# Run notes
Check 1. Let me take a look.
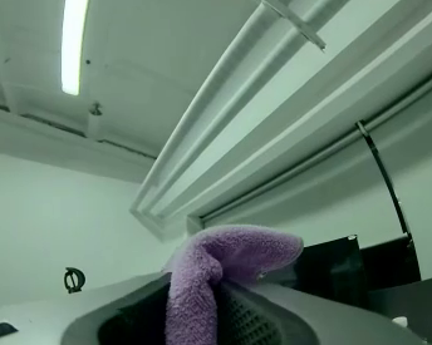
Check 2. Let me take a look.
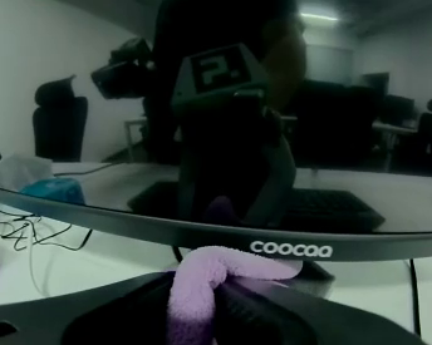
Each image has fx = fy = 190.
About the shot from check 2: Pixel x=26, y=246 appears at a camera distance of 0.21 m.
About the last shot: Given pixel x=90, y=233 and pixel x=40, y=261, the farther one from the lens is pixel x=90, y=233.
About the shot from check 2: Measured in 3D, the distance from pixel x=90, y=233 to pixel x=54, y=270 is 0.09 m.
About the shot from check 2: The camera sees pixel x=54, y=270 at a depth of 0.19 m.
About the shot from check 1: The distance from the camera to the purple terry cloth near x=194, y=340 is 0.07 m.
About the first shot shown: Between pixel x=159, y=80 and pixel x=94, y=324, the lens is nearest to pixel x=94, y=324.
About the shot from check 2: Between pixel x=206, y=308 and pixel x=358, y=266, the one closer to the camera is pixel x=206, y=308.
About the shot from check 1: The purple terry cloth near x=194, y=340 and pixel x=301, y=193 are 1.30 m apart.
